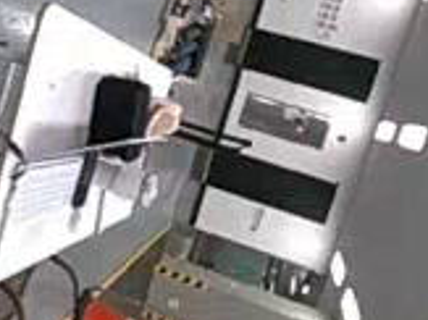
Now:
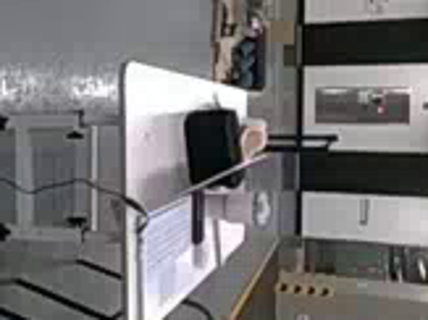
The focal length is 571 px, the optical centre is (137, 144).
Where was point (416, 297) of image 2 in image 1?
[278, 309]
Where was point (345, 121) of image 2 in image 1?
[264, 131]
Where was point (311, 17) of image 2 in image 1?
[263, 23]
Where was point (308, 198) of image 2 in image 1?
[211, 193]
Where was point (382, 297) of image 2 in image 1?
[249, 302]
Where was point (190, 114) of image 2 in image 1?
[105, 77]
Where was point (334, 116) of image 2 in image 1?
[256, 123]
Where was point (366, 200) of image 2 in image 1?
[261, 209]
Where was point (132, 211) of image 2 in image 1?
[12, 156]
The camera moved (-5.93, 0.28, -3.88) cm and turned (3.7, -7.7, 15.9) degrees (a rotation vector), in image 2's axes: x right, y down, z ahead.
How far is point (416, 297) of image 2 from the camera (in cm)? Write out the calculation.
Same point in image 1: (278, 309)
Lens distortion: small
Without the rotation = (278, 309) rotated by (-3.7, 7.7, -15.9) degrees = (414, 299)
Shift in x = 414 - 416 = -2 px, too small to triangulate
Depth: about 718.0 cm
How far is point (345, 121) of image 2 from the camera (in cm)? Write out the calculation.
Same point in image 1: (264, 131)
Lens distortion: small
Without the rotation = (264, 131) rotated by (-3.7, 7.7, -15.9) degrees = (343, 121)
Shift in x = 343 - 345 = -2 px, too small to triangulate
Depth: about 891.3 cm
